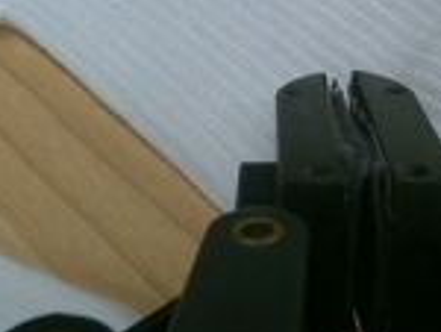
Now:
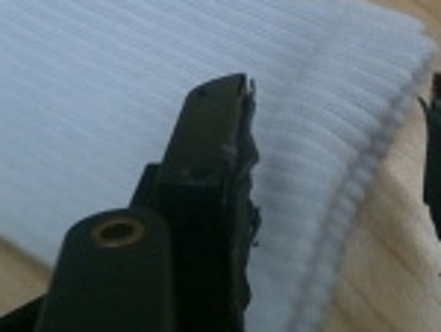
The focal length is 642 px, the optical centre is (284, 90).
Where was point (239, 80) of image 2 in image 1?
on the gripper
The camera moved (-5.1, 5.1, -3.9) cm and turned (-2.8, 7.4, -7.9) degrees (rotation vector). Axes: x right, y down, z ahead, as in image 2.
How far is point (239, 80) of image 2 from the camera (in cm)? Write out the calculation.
Same point in image 1: it moves with the camera, so can't triangulate
Estimated depth ≈ 9.9 cm
